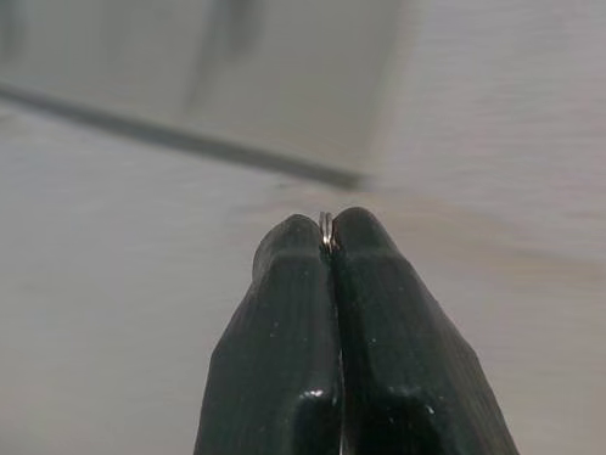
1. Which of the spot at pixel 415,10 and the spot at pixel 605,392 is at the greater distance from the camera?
the spot at pixel 605,392
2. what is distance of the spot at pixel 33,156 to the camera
11.7 inches
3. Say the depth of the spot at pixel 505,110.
8.9 inches
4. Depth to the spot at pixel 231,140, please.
10.3 inches
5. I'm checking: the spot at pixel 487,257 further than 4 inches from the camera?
yes
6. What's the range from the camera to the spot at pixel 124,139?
10.9 inches
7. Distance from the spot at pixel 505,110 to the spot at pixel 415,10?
2.4 inches
